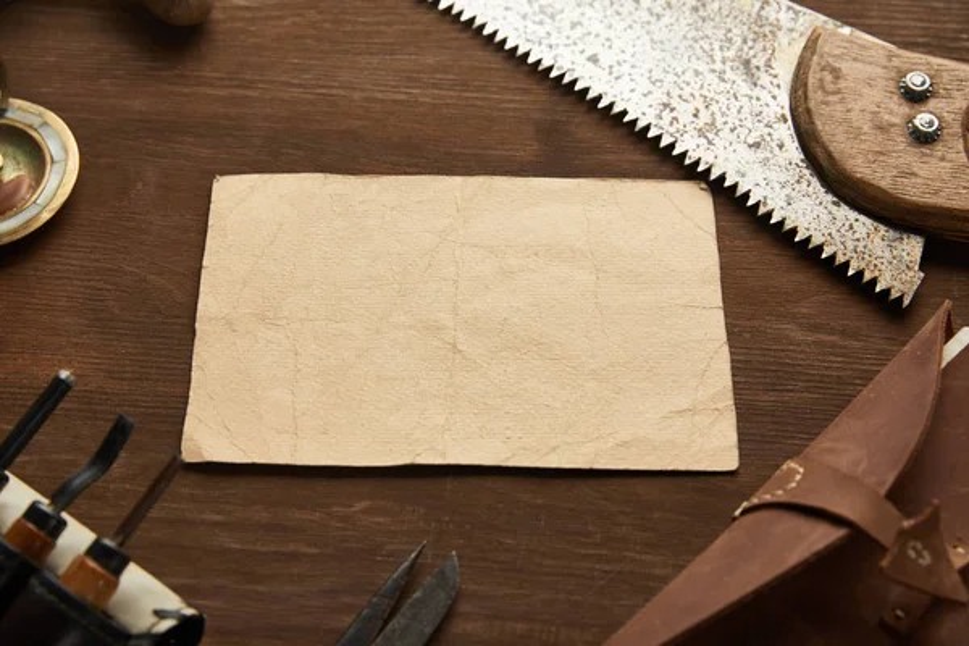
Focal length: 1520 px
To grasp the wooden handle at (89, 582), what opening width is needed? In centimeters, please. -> 1.9
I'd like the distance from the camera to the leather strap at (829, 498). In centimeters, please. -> 56.5
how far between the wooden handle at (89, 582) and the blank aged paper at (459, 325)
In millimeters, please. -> 195
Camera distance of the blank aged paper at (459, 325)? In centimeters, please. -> 64.9
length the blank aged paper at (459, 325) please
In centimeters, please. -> 22.6
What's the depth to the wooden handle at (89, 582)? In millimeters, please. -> 534
